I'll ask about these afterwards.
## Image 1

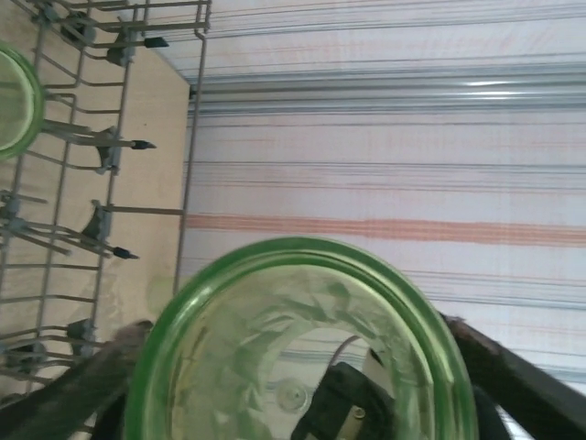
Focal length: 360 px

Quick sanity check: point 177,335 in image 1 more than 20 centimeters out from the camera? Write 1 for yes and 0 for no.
0
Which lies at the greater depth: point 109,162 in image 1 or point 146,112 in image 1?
point 146,112 in image 1
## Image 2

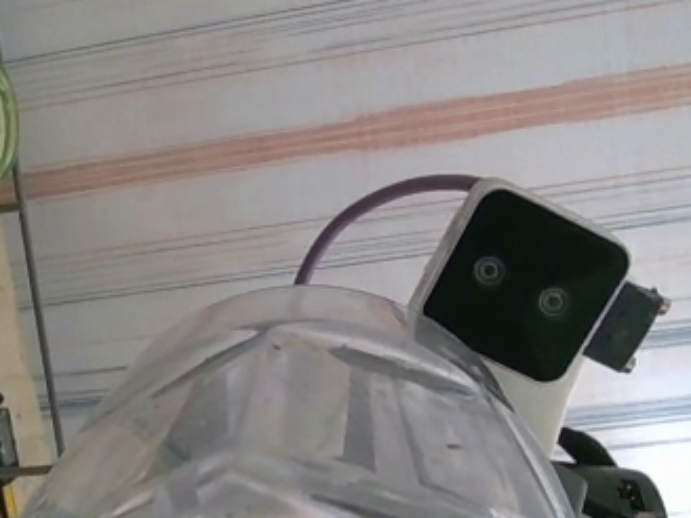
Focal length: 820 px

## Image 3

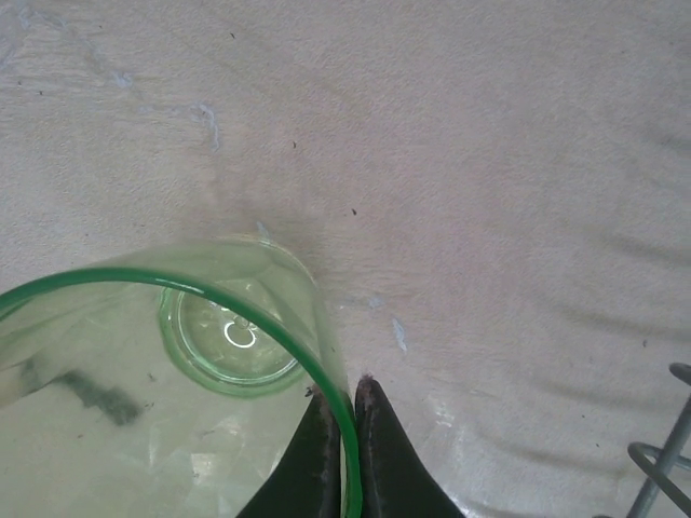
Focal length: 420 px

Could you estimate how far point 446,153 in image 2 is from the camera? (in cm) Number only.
77.1
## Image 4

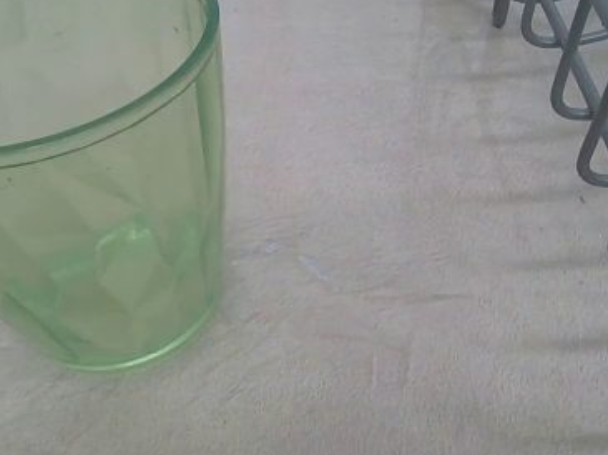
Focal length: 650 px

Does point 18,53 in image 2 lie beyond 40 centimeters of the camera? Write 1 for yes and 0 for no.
1
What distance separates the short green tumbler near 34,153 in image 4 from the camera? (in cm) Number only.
11.1
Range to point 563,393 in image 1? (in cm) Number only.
6.0
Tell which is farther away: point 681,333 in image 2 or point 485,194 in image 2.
point 681,333 in image 2
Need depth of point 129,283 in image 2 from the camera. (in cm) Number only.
79.8
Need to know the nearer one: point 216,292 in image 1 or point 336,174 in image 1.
point 216,292 in image 1
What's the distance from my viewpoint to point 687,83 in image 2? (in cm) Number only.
75.6
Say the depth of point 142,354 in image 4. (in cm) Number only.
18.4
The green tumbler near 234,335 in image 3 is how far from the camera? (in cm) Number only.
15.3
